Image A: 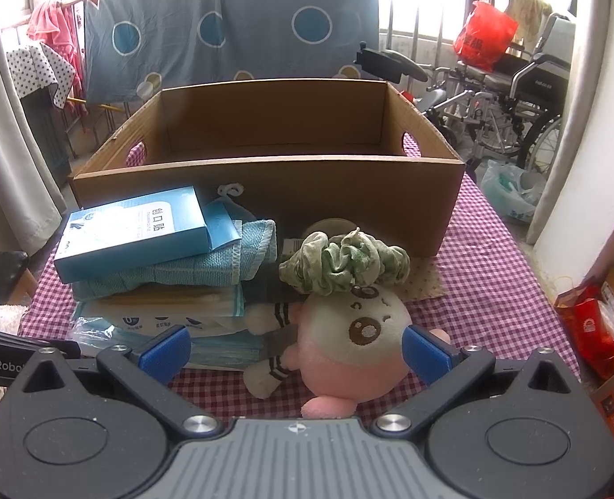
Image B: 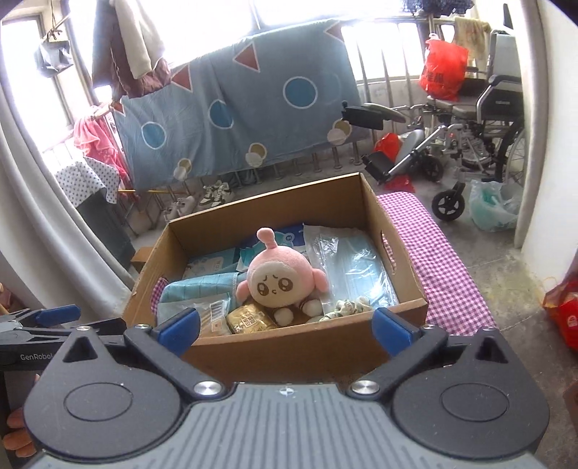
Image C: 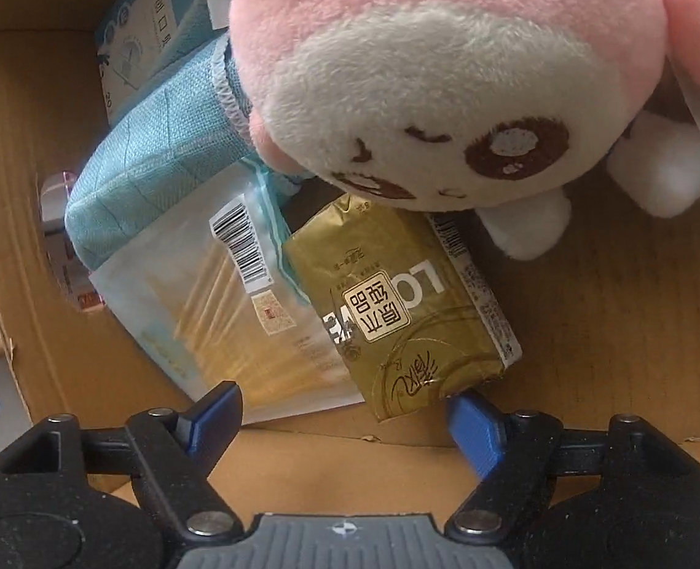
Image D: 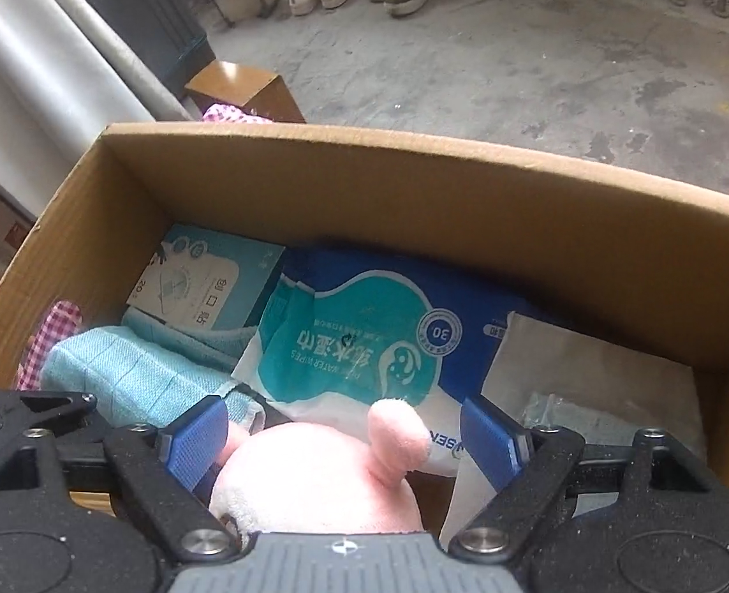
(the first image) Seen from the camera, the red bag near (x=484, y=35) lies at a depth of 1.003 m.
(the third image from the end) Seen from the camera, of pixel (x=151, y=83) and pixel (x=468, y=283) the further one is pixel (x=151, y=83).
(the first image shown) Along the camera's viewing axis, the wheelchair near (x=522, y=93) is 0.905 m out.
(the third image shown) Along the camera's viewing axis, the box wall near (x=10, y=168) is 0.170 m out.
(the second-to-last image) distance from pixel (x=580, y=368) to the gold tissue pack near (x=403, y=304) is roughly 0.066 m
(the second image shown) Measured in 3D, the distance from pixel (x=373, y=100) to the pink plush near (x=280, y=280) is 1.581 m.
